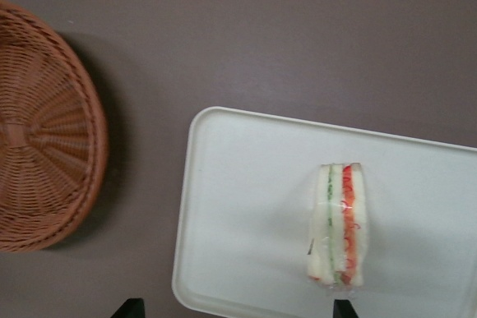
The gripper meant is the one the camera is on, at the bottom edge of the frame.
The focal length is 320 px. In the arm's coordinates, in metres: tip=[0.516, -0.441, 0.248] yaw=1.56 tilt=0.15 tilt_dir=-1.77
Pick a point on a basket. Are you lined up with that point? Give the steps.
Basket: pixel (53, 145)
Going straight down, the gripper lands at: (283, 217)
Gap right in the picture ≈ -0.299 m
Gap up in the picture ≈ 0.092 m
Picture right, in the arm's axes = (cos(yaw), sin(yaw)) = (cos(1.56), sin(1.56)) = (0.011, 1.000)
Picture up, in the arm's axes = (-sin(yaw), cos(yaw)) = (-1.000, 0.011)
Move = gap right × picture right + gap up × picture up = -0.299 × (0.011, 1.000) + 0.092 × (-1.000, 0.011) = (-0.095, -0.298) m
Goal = tip + move = (0.516, -0.441) + (-0.095, -0.298) = (0.421, -0.739) m
Length of the move = √((-0.095)² + (-0.298)²) = 0.313 m
Lined up (within 0.02 m)? 0.313 ≥ 0.02, so no
